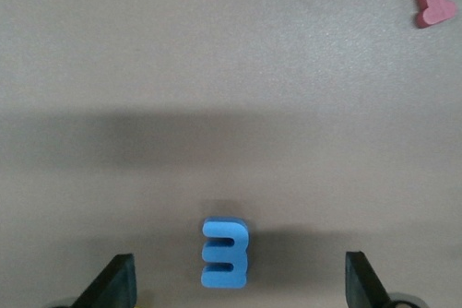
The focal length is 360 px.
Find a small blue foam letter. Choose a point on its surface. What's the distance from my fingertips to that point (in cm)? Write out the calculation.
Where the fingertips would meet: at (241, 258), depth ≈ 16.4 cm
Small blue foam letter: at (224, 251), depth ≈ 18.4 cm
Ahead = object depth − fingertip depth = 18.4 − 16.4 = 2.0 cm
Right of the fingertips ≈ -1.0 cm
Down from the fingertips ≈ 0.4 cm
Total distance = √(ahead² + right² + down²) = √(2.0² + (-1.0)² + 0.4²) = 2.3 cm
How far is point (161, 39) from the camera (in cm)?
17.9
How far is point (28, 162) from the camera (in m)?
0.184
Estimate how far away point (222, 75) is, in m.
0.182
